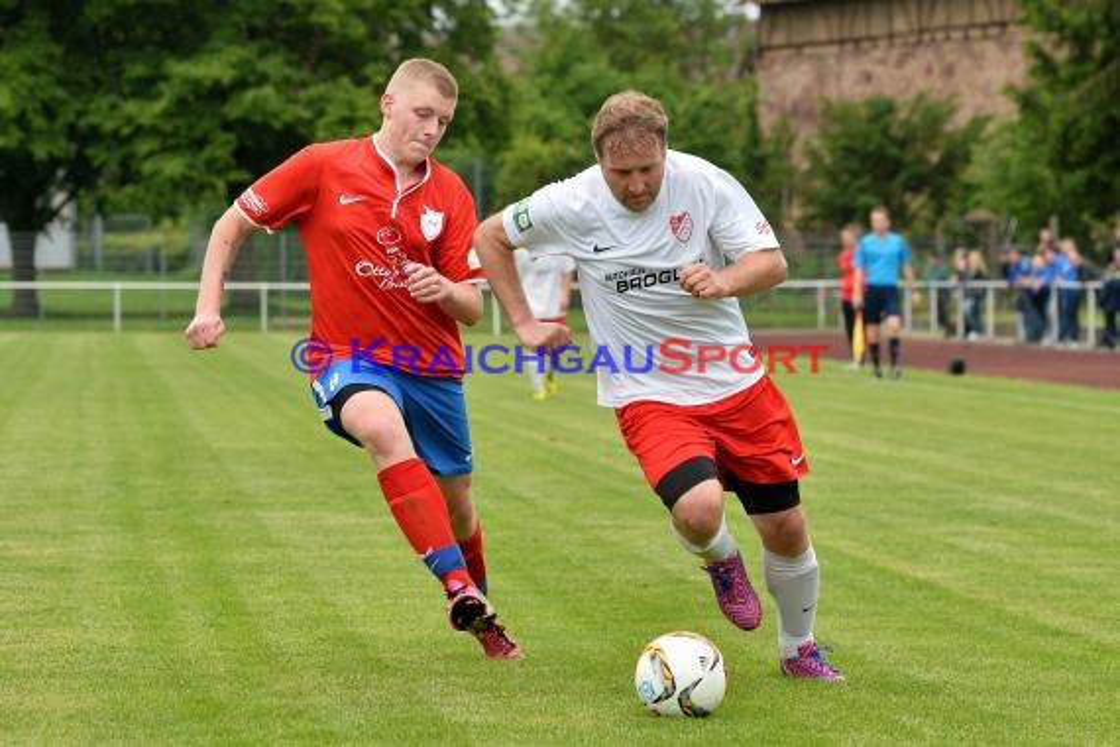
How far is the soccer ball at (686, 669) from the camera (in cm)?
710.2
